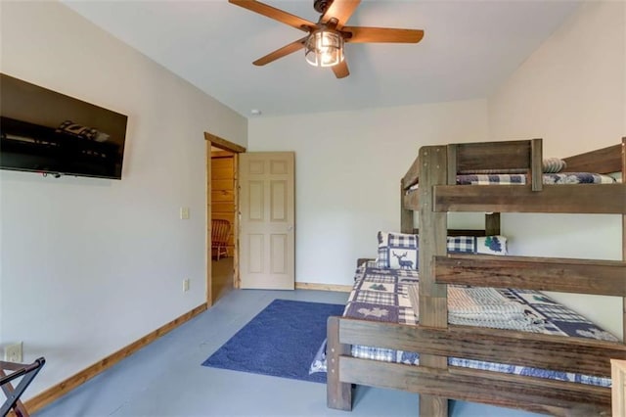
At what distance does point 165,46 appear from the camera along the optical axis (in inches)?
89.9

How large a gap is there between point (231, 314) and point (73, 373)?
1.43 meters

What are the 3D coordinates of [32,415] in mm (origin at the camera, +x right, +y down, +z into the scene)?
(-1607, 1187, 1640)

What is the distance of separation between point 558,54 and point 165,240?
11.7 feet

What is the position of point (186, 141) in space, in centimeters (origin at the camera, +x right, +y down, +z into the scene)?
(-131, -69, 296)

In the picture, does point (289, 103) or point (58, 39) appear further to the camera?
point (289, 103)

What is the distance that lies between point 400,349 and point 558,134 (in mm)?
1994

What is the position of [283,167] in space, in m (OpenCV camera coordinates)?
(-0.42, -0.57, 4.03)

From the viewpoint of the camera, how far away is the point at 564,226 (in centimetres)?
200

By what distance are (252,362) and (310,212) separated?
226 centimetres

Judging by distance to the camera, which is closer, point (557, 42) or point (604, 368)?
point (604, 368)

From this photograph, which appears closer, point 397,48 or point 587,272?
point 587,272

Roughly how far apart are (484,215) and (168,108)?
11.9 ft

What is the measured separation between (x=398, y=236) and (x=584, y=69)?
1921 millimetres

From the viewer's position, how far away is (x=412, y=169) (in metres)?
2.03

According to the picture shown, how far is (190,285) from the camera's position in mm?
3043

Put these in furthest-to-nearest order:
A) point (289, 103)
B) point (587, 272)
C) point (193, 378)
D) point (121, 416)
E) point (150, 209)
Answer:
point (289, 103) → point (150, 209) → point (193, 378) → point (121, 416) → point (587, 272)

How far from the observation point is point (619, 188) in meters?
1.25

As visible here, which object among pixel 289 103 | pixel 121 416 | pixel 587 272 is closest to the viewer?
pixel 587 272

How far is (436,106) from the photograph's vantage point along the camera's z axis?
3.64 metres

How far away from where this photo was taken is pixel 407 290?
7.38 feet

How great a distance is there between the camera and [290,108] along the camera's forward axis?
12.4 ft

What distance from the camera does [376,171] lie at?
3840 mm
